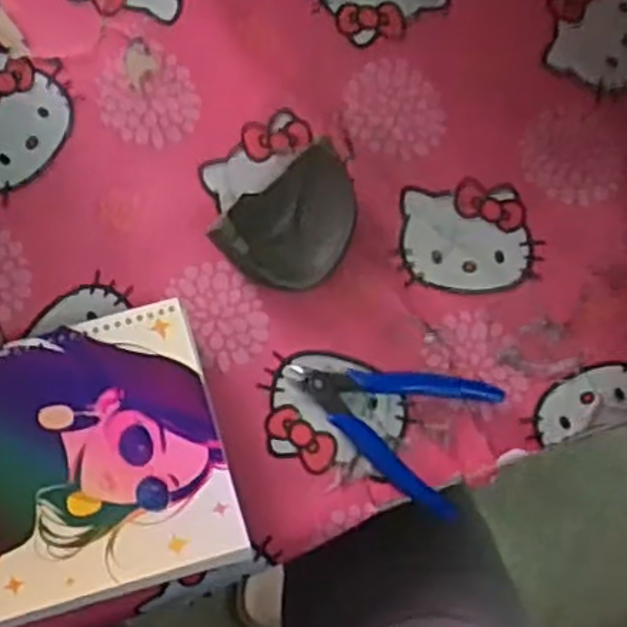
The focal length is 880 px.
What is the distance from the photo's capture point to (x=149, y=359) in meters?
0.49

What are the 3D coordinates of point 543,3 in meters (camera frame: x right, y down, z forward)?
(0.145, -0.195, 0.602)

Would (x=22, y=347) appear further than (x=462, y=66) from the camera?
No

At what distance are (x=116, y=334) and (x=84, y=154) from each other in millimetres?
128

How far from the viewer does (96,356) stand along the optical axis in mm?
485

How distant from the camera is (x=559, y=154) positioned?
58.1cm

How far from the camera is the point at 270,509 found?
499 millimetres

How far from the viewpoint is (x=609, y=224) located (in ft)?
1.86

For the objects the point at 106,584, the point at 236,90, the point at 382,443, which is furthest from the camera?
the point at 236,90

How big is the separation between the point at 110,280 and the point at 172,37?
0.534 feet

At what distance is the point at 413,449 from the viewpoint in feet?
1.70

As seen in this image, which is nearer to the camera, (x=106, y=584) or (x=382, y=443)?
(x=106, y=584)

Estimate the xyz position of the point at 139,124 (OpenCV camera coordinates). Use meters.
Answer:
(-0.110, -0.116, 0.555)

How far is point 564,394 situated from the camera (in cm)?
53.7

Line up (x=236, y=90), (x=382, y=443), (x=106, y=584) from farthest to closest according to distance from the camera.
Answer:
(x=236, y=90) > (x=382, y=443) > (x=106, y=584)

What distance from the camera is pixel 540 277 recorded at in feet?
1.83

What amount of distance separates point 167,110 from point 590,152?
266mm

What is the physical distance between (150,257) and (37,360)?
9.8cm

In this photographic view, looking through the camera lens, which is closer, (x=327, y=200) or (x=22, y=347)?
(x=22, y=347)

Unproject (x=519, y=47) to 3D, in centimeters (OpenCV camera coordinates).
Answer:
(12.8, -16.5, 59.1)

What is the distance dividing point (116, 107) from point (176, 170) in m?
0.05

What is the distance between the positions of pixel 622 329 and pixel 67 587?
0.36 m

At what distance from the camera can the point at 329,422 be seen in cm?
51.6
